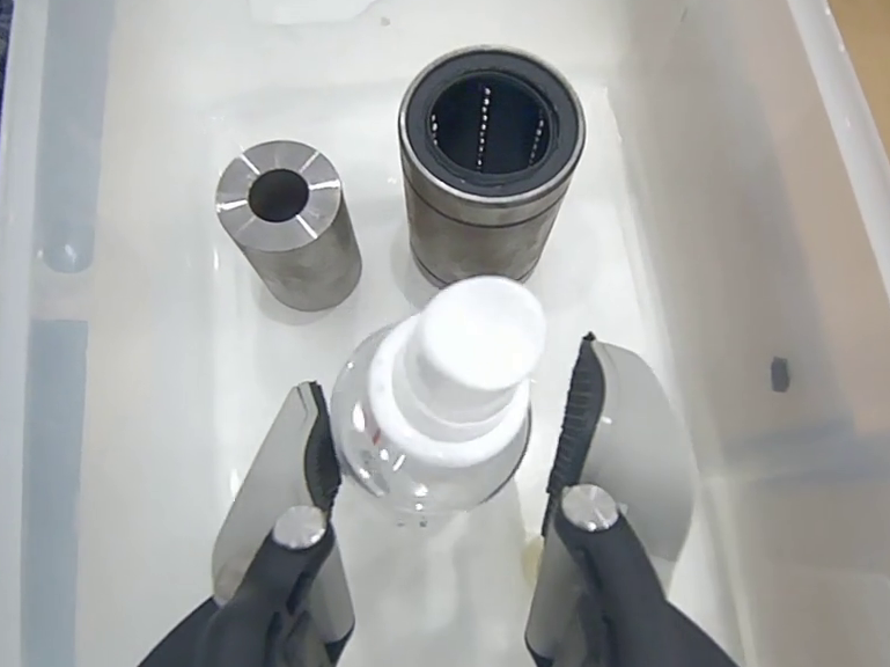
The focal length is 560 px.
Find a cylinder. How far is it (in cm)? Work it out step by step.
Location: (281, 203)
Edges: (246, 151), (348, 294)
Apparent size = sqrt((348 - 246)^2 + (294 - 151)^2) = 176 px
Physical size: about 5.7 cm
Depth = focal length * physical size / apparent size = 560 * 5.7 / 176 = 18.1 cm
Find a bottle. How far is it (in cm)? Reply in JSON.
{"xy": [462, 359], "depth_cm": 8.3}
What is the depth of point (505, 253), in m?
0.173
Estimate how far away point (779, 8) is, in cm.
13.4
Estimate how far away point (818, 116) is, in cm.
12.7
